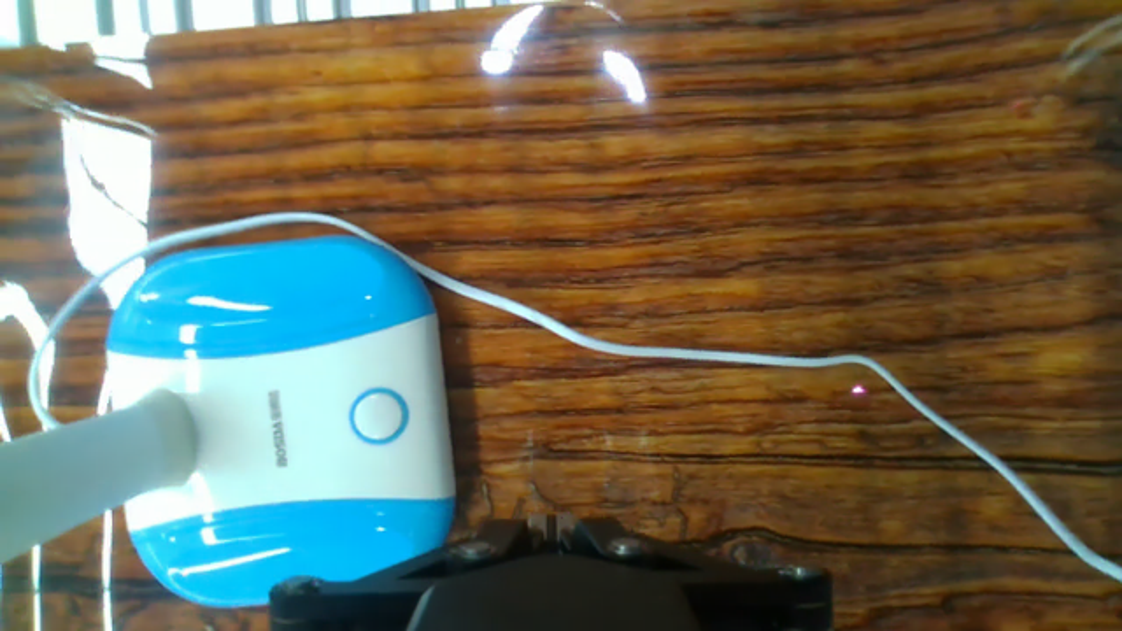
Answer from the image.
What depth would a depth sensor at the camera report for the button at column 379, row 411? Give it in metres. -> 0.362 m
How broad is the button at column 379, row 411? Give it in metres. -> 0.025 m
